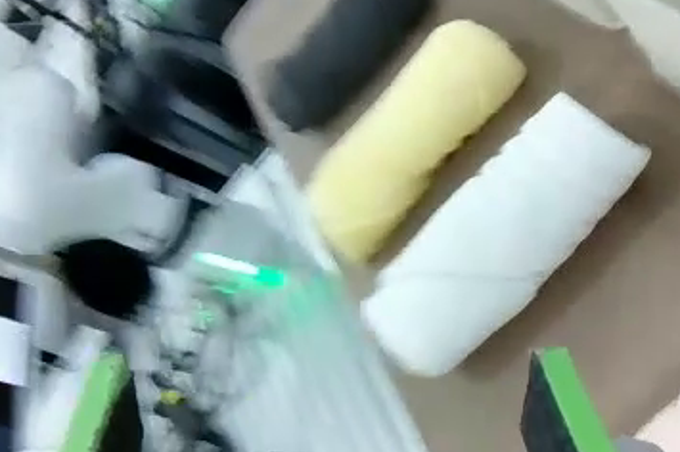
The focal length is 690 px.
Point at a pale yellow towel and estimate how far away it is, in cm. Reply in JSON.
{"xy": [462, 73], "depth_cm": 52.6}
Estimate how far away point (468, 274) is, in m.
0.438
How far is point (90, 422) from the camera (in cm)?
11.2
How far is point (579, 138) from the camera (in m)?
0.412
